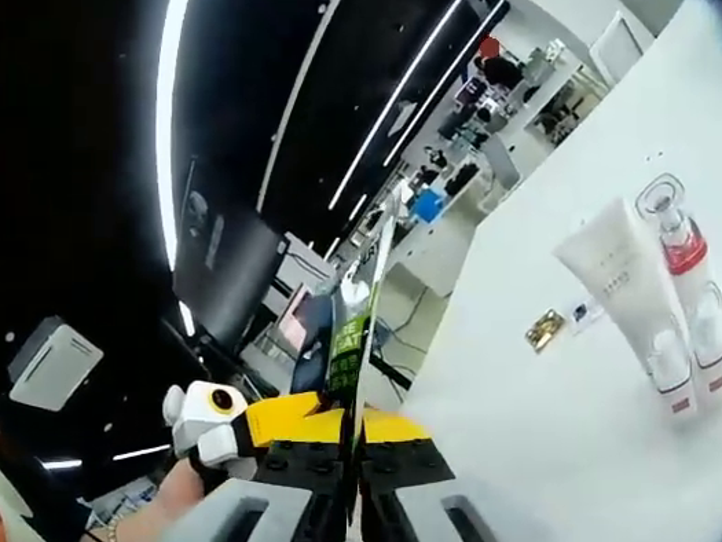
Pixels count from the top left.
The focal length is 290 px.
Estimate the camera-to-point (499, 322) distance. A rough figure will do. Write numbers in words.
Fifty-two centimetres
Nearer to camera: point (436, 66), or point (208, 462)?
Point (208, 462)
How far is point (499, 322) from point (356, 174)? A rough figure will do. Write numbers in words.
Five hundred twenty-one centimetres
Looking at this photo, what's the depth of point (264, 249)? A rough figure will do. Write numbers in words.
Sixty-four centimetres
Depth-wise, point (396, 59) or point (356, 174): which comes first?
Point (396, 59)
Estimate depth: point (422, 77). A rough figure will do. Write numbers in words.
Four hundred forty centimetres
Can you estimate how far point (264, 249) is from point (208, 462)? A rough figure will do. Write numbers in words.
Fifty-four centimetres
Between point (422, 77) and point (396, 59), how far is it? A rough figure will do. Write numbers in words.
One hundred five centimetres
